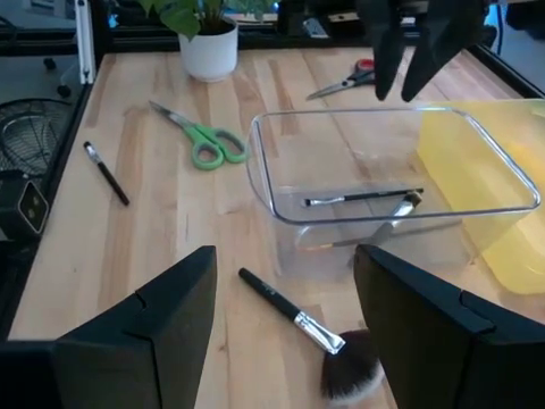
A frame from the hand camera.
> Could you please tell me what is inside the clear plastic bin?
Brushes are in the clear plastic bin.
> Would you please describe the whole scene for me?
A light wooden tabletop holds two pairs of scissors, several brushes, a clear plastic bin, a yellow bin and a plant in a white pot. Black gripper fingers reach in from the bottom of the view, and another dark gripper is visible at the top. Beyond the table's left edge there is a fan in the background.
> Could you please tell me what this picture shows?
It shows a wooden table with brushes, scissors, plastic bins and a potted plant, seen from between dark gripper fingers.
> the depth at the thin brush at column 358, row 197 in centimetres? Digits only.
44.9
